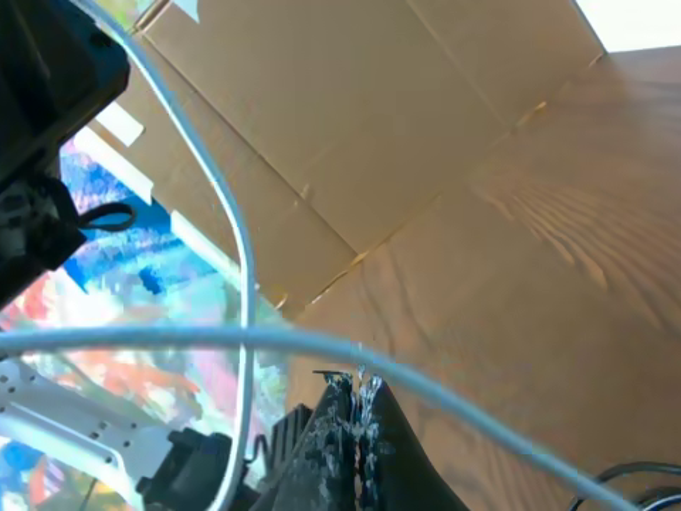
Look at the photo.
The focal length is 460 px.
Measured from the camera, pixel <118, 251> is 954 millimetres away.
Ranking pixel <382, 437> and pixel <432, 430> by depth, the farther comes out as pixel <432, 430>.
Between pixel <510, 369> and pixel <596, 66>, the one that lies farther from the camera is pixel <596, 66>.
